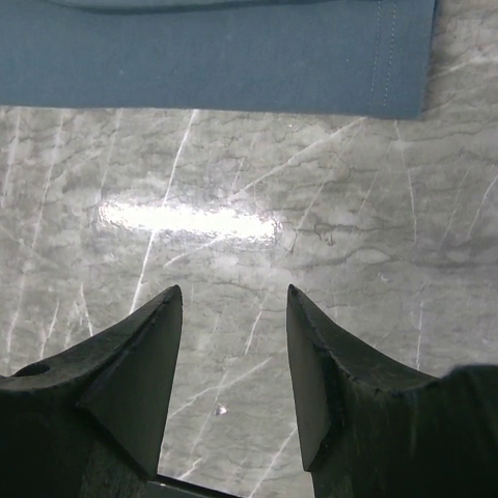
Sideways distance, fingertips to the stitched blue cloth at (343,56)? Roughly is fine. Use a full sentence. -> The arm's lateral step to align the jaws with the stitched blue cloth at (343,56) is 48 mm right.
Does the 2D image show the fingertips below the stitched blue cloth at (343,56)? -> Yes.
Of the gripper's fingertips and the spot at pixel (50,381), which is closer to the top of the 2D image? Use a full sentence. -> The gripper's fingertips are closer to the top edge than the spot at pixel (50,381).
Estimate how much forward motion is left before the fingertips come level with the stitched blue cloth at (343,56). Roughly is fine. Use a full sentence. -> Counting only the direction the gripper points, the stitched blue cloth at (343,56) is ahead of the jaw tips by 100 mm.
